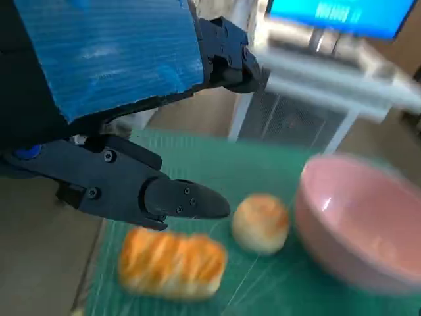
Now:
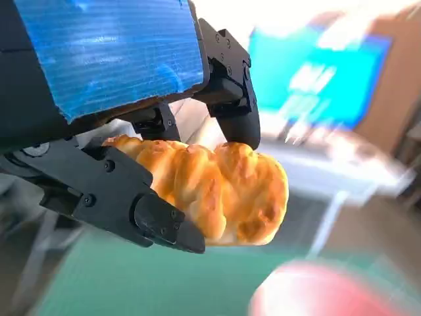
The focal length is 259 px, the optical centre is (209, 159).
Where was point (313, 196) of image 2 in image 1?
[331, 108]
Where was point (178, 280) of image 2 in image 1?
[221, 168]
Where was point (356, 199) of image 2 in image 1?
[374, 111]
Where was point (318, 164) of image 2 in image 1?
[343, 77]
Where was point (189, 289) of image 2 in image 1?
[232, 175]
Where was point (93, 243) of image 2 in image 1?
[144, 135]
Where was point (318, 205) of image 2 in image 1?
[334, 117]
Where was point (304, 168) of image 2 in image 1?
[328, 80]
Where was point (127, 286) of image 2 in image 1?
[181, 169]
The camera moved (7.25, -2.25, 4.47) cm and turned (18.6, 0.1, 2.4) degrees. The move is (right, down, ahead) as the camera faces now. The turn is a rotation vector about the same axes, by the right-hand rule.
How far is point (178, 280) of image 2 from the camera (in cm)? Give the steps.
Match in image 1: (221, 168)
Lens distortion: small
Without the rotation = (221, 168) rotated by (-18.6, -0.1, -2.4) degrees = (224, 256)
Disparity in x = 224 - 178 = 46 px
Pixels from centre = 224 - 209 = 15 px
Depth = (focal length * move right - pixels from centre * move ahead) / disparity = (259 * 7.25 - 15 * 4.47) / 46 = (1877.75 - 67.05) / 46 = 1810.7 / 46 = 39.4 cm
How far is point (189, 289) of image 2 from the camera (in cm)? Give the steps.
Match in image 1: (232, 175)
Lens distortion: small
Without the rotation = (232, 175) rotated by (-18.6, -0.1, -2.4) degrees = (236, 263)
Disparity in x = 236 - 189 = 47 px
Pixels from centre = 236 - 209 = 27 px
Depth = (focal length * move right - pixels from centre * move ahead) / disparity = (259 * 7.25 - 27 * 4.47) / 47 = (1877.75 - 120.69) / 47 = 1757.06 / 47 = 37.4 cm
